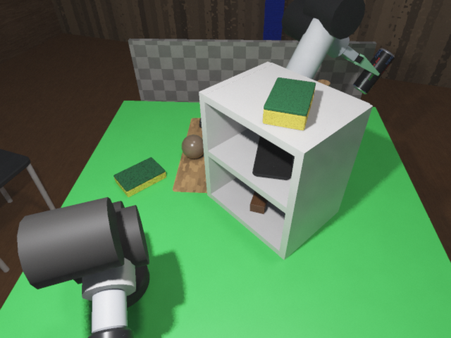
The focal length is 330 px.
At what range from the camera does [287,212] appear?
59.2 cm

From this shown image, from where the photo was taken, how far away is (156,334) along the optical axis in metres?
0.58

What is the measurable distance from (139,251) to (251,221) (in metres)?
0.35

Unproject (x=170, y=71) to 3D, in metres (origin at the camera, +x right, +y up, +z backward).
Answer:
(-0.214, 0.382, -1.284)

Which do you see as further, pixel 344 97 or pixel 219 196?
pixel 219 196

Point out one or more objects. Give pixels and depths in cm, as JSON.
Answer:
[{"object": "block", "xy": [258, 203], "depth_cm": 74.4}]

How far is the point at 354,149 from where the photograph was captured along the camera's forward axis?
0.63 meters

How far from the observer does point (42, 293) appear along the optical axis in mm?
637

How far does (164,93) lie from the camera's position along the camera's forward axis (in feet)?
4.43

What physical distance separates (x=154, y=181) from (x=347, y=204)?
484 millimetres

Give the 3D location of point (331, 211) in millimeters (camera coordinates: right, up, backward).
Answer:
(238, -96, -736)

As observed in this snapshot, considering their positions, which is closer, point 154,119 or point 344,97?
point 344,97

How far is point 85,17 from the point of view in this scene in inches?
158.21

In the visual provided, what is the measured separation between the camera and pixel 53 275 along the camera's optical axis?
0.36m

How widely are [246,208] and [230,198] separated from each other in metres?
0.05

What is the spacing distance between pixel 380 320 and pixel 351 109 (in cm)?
38.1

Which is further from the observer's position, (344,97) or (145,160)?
(145,160)

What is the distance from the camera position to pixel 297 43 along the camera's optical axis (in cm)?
117.2
